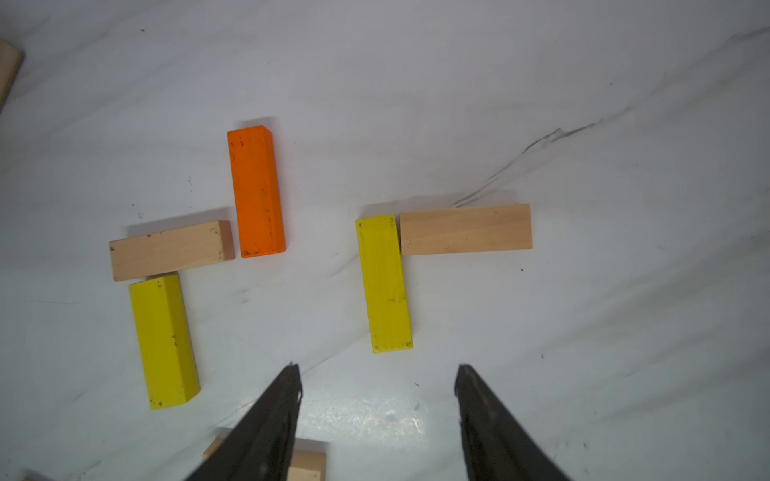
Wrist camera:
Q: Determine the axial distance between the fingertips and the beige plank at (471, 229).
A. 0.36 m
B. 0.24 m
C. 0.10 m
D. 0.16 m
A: C. 0.10 m
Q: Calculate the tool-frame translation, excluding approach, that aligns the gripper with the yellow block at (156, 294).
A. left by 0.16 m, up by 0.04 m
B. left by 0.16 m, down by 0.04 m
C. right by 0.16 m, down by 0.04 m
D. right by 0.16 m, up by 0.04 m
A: B. left by 0.16 m, down by 0.04 m
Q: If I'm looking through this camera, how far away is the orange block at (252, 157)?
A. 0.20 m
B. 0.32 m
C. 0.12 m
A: A. 0.20 m
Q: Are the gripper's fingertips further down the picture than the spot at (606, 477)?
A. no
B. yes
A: A. no
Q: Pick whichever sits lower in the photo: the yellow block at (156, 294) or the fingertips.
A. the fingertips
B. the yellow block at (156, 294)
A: A. the fingertips
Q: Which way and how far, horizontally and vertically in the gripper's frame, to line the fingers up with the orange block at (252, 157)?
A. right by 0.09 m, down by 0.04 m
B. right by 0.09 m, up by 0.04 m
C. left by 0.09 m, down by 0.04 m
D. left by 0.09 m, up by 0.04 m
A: D. left by 0.09 m, up by 0.04 m
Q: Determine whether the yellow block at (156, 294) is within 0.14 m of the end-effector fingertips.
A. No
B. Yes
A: A. No
